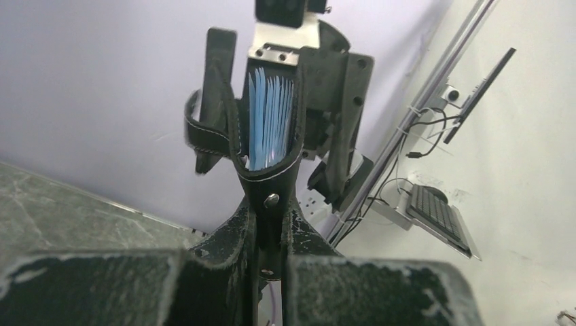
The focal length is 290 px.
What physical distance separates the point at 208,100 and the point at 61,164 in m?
0.767

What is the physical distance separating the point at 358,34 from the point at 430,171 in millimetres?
574

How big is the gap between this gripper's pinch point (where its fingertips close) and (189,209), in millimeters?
743

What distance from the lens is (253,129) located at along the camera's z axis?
0.134 m

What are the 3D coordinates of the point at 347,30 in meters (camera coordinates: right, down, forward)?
(0.150, -0.334, 0.728)

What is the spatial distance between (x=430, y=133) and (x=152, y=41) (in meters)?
0.691

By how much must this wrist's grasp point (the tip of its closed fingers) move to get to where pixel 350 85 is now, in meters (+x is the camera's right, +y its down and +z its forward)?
(0.055, -0.078, 0.077)

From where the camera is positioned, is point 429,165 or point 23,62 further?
point 429,165

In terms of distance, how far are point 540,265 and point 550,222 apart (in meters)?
0.241

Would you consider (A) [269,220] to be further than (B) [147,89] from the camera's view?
No

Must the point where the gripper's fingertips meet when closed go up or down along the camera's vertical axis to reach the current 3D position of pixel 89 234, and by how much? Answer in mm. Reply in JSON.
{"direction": "down", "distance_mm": 134}

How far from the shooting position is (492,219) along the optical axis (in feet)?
3.844

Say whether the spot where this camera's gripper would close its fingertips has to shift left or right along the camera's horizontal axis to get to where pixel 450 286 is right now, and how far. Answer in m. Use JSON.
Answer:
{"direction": "right", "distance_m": 0.024}

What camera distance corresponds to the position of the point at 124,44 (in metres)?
0.663

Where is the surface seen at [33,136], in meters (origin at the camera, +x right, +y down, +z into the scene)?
(-0.637, -0.070, 0.728)

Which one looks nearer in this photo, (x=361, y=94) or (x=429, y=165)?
(x=361, y=94)

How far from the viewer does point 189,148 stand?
0.766m

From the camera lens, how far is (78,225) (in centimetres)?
63.8

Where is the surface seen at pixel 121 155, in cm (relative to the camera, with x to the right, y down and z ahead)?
(-43.2, -2.4, 76.1)

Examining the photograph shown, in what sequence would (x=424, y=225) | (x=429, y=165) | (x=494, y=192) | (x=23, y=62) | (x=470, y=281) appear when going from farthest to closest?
(x=470, y=281), (x=494, y=192), (x=429, y=165), (x=23, y=62), (x=424, y=225)

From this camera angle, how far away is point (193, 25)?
658mm

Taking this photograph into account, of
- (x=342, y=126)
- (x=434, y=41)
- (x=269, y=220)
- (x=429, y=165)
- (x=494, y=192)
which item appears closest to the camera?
(x=269, y=220)

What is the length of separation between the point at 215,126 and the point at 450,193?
3.673ft

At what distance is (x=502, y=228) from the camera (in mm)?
1198

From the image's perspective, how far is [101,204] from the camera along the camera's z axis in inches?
28.55

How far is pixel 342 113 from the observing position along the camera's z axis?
21.8 cm

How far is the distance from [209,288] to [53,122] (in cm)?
89.1
